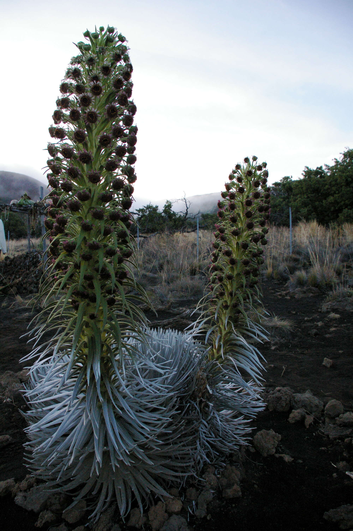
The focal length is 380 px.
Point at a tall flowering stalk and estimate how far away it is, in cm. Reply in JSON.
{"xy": [99, 313], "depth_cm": 130.9}
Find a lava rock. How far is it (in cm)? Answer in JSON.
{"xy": [278, 399], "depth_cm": 207.2}
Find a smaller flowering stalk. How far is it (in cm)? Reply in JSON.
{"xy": [239, 266], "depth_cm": 168.7}
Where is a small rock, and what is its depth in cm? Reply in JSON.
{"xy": [33, 499], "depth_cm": 141.7}
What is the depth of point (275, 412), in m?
2.06
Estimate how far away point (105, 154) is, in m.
1.27
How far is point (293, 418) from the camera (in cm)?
196.0
